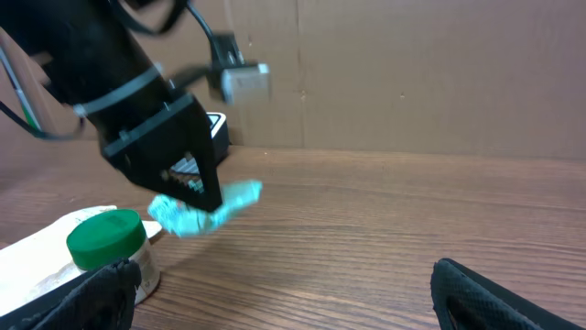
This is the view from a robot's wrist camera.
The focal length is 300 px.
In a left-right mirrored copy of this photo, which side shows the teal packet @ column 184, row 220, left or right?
Right.
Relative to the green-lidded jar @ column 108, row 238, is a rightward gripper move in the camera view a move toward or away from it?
Away from.
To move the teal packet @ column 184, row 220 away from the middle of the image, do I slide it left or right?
Left.
